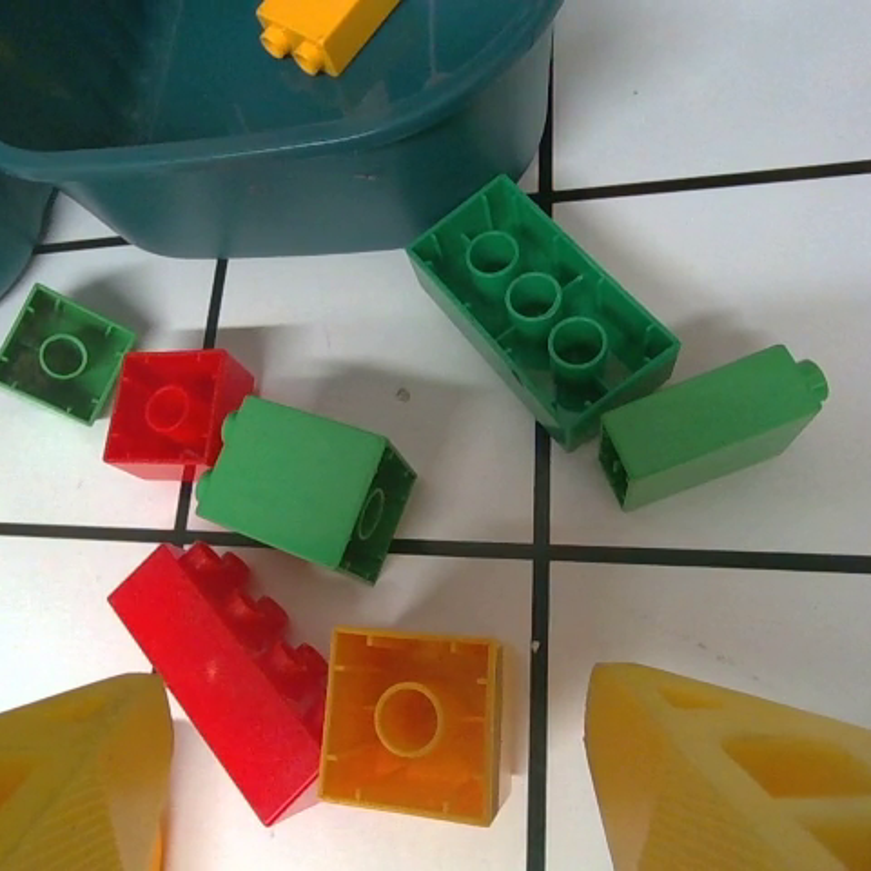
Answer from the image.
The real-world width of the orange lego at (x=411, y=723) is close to 0.032 m.
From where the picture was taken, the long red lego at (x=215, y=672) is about 0.155 m away.
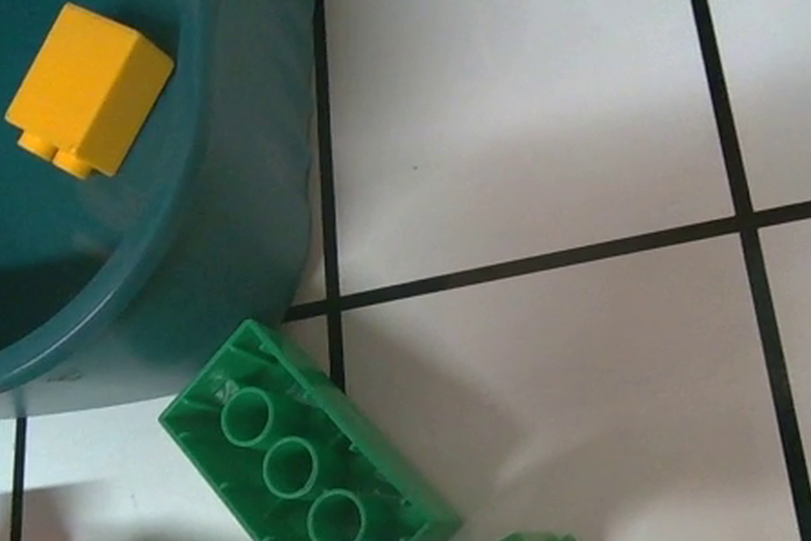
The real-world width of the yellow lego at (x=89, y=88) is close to 0.034 m.
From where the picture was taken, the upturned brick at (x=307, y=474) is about 0.160 m away.
